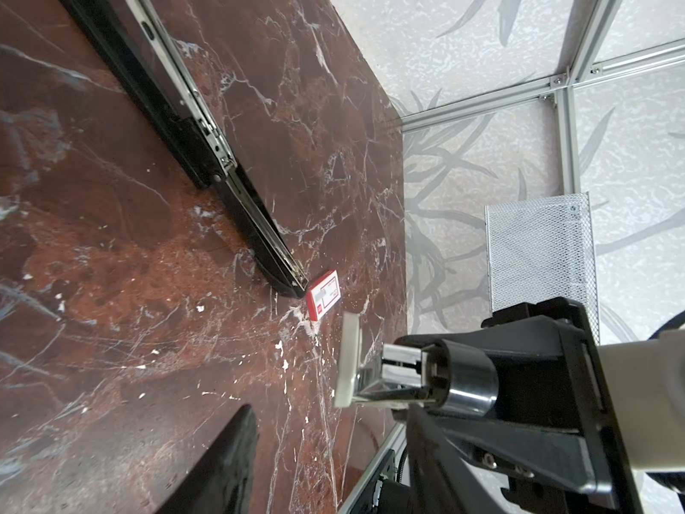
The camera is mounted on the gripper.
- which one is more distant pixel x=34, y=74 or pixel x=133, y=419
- pixel x=133, y=419
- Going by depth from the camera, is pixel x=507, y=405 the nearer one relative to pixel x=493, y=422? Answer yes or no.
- no
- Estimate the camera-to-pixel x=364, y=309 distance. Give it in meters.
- approx. 0.52 meters
